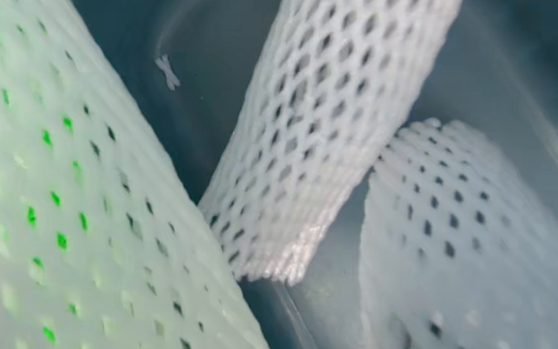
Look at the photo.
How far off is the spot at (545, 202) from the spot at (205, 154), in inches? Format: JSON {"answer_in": 5.3}
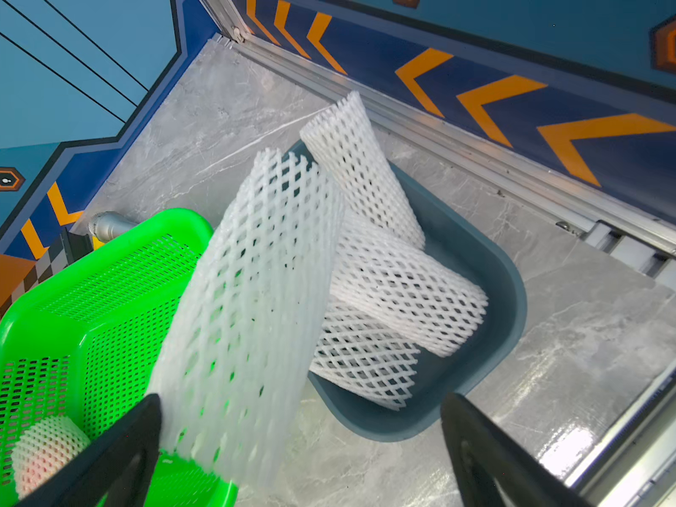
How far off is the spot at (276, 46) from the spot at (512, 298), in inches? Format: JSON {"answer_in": 21.0}
